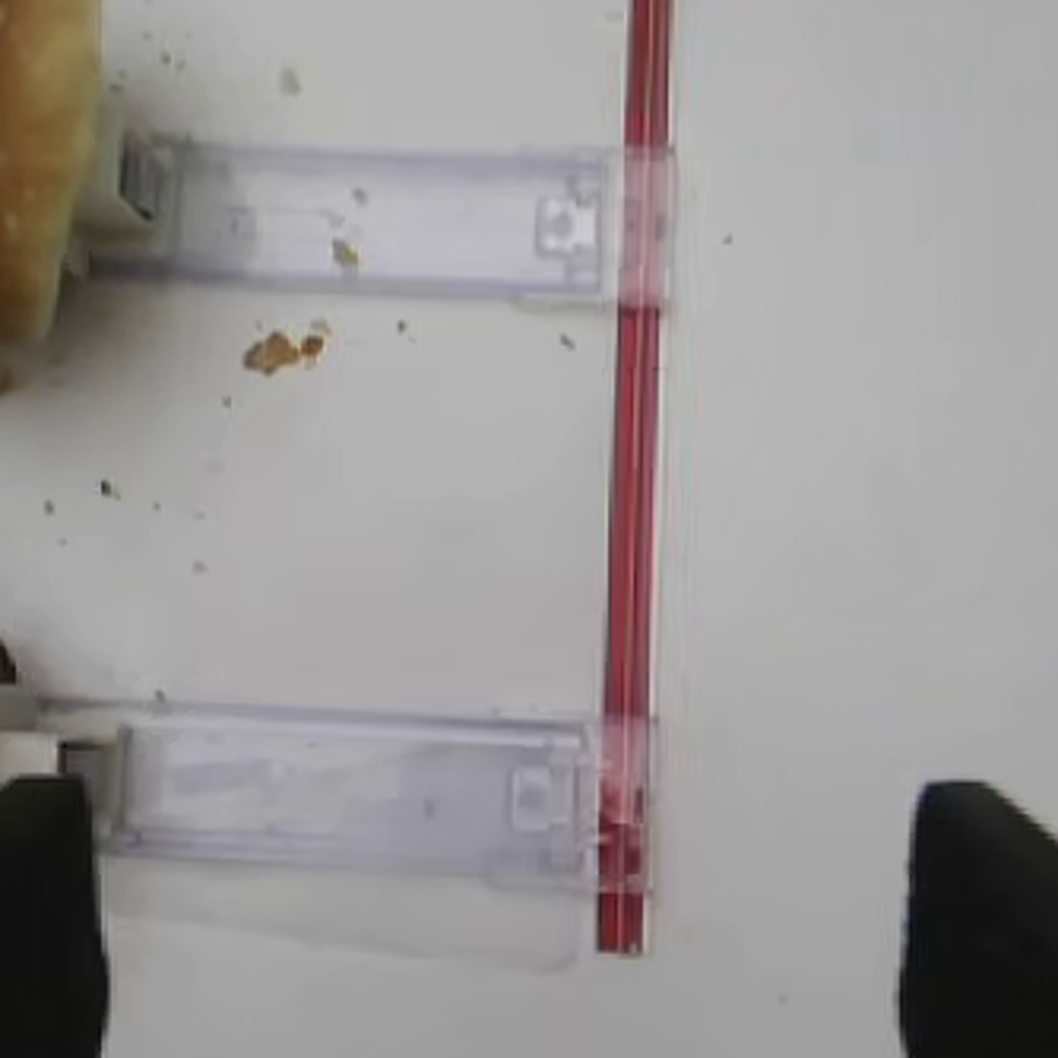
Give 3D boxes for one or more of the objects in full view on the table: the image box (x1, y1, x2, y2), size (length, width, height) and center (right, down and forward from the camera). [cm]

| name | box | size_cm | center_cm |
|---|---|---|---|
| clear plastic holder | [86, 136, 672, 307] | [13.2, 3.5, 2.2] | [-3.4, -7.4, 35.0] |

